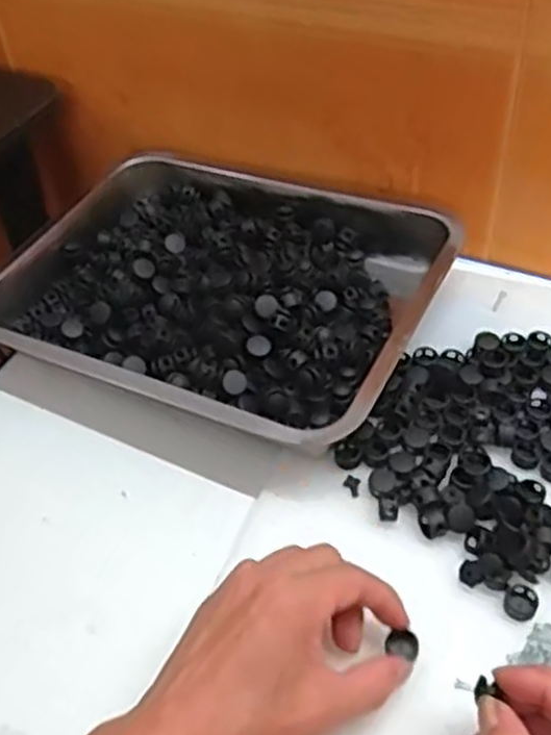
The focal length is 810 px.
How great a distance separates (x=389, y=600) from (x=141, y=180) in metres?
0.441

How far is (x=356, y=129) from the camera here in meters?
0.618

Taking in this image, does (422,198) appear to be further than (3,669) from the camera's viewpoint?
Yes

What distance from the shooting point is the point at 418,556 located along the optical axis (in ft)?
1.511

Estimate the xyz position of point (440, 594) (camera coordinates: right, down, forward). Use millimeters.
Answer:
(89, 123, 444)

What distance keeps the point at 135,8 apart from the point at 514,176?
1.041 ft

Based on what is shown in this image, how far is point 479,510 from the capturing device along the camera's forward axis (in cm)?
47.0

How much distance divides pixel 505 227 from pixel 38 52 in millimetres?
426

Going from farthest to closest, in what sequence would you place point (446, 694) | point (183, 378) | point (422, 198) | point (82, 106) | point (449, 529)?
1. point (82, 106)
2. point (422, 198)
3. point (183, 378)
4. point (449, 529)
5. point (446, 694)

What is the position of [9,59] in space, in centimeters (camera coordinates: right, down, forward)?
(-24.3, -28.1, 72.9)

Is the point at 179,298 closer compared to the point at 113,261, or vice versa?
the point at 179,298

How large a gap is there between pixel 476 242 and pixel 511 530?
27.1cm

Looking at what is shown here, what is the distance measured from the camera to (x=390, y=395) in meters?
0.531

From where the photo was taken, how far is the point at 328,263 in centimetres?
61.6

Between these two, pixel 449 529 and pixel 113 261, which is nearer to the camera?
pixel 449 529

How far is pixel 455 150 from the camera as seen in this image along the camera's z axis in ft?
1.949

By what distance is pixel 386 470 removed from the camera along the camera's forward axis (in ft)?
1.626

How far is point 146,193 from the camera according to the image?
707 millimetres

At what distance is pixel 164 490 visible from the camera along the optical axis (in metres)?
0.518

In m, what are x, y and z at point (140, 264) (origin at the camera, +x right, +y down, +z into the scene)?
(-0.099, -0.075, 0.587)

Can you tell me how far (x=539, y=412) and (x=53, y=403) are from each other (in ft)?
1.125

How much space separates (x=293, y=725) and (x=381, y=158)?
0.422m

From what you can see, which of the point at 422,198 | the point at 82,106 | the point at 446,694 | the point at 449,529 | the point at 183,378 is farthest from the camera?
the point at 82,106
